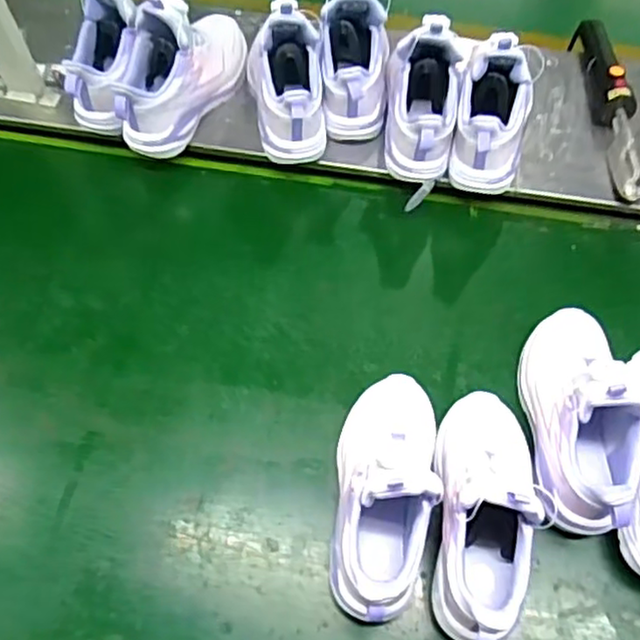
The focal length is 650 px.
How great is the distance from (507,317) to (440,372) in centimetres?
10.2

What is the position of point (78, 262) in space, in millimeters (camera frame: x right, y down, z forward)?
(-281, -66, 765)

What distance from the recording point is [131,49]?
0.728 m

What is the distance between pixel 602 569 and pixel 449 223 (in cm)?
39.5

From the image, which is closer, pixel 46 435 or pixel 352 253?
pixel 46 435

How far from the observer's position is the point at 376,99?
75.9 centimetres

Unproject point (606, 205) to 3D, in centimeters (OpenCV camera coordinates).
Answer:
(32.6, -12.9, 74.8)

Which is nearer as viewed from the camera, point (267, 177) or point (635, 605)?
point (635, 605)

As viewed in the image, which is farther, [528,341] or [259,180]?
[259,180]

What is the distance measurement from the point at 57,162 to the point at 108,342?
0.301 metres

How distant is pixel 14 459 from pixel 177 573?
20.0cm

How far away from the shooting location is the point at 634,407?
534 mm

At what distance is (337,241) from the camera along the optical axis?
758mm

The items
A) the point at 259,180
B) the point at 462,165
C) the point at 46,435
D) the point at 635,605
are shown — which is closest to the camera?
the point at 635,605

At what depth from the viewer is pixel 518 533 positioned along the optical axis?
513 mm

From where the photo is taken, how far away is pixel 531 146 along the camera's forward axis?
794 millimetres

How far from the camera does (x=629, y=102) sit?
0.759 metres

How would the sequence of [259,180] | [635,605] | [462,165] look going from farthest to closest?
[259,180] > [462,165] > [635,605]

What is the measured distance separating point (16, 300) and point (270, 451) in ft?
1.098

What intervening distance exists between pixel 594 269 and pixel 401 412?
1.030 feet

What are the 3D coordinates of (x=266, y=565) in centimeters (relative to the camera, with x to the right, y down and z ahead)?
(-4.8, 22.1, 58.1)

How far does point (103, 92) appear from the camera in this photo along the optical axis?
72.6cm

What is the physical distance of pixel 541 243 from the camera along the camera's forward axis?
74.5 cm
